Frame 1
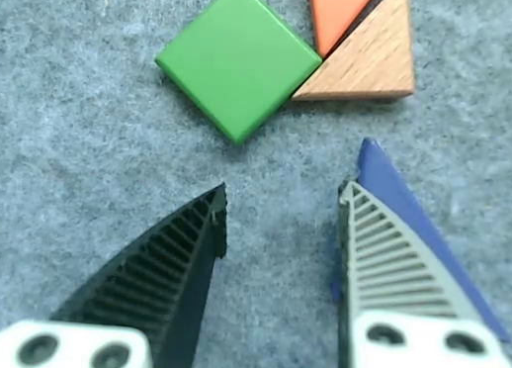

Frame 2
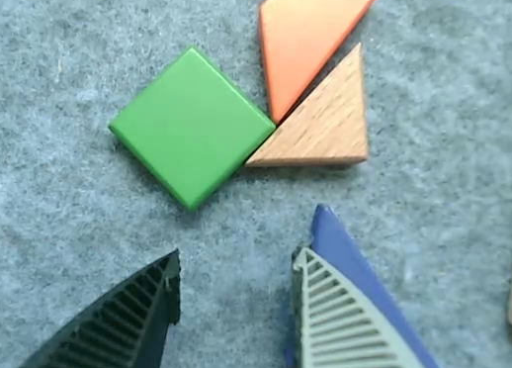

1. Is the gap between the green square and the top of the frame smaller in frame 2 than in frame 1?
no
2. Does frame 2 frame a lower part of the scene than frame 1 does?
no
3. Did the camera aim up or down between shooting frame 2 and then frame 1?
down
